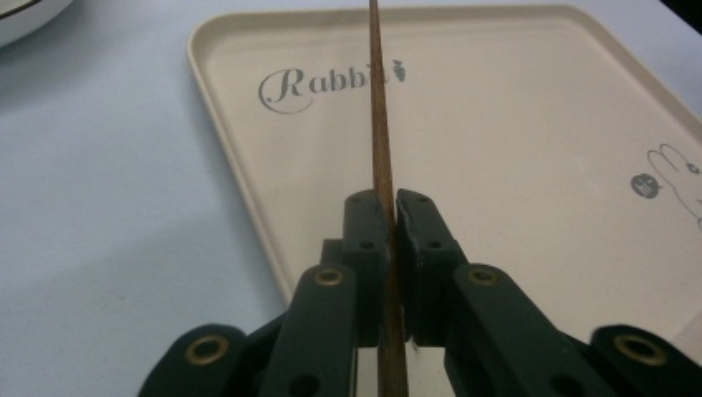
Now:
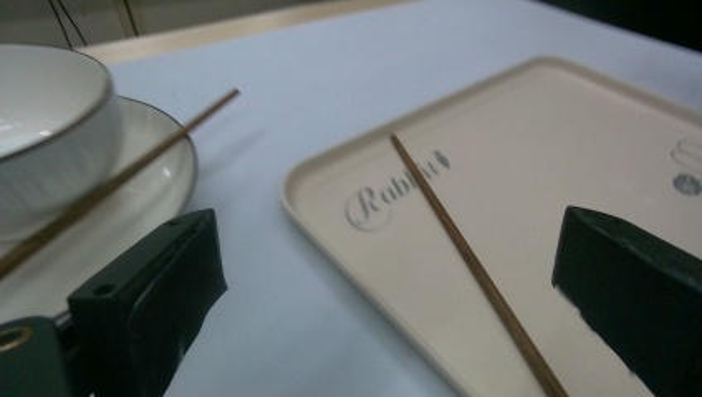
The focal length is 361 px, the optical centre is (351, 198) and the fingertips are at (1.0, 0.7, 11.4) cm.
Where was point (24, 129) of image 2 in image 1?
out of view
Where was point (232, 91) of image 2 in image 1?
out of view
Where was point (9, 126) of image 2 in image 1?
out of view
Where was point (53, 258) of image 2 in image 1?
out of view
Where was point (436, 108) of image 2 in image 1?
[419, 16]
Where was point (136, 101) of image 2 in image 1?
out of view
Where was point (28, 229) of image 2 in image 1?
out of view
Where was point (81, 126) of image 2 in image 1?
out of view
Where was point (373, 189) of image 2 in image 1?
[304, 73]
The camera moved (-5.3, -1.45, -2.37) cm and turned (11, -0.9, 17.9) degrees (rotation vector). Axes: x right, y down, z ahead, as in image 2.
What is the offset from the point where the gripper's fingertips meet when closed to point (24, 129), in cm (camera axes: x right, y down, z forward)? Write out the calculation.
Same point in image 1: out of view, so can't triangulate
Depth ≈ 19.5 cm
Right of the camera ≈ -17.9 cm
Down from the camera ≈ -3.8 cm
Offset = (right, down, depth) − fingertips = (-17.9, -3.8, 19.5) − (1.0, 0.7, 11.4) = (-18.9, -4.5, 8.1) cm
Would the fingertips close on that exact spot? no
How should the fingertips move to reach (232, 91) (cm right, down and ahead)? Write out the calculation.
Same point in image 1: out of view, so can't triangulate
Depth ≈ 29.8 cm
Right of the camera = (x − centre x) × depth / focal length = (232 − 351) × 29.8 / 361 = -9.8 cm
Down from the camera = (y − centre y) × depth / focal length = (91 − 198) × 29.8 / 361 = -8.8 cm
Offset = (right, down, depth) − fingertips = (-9.8, -8.8, 29.8) − (1.0, 0.7, 11.4) = (-10.8, -9.5, 18.4) cm
Would the fingertips close on that exact spot? no
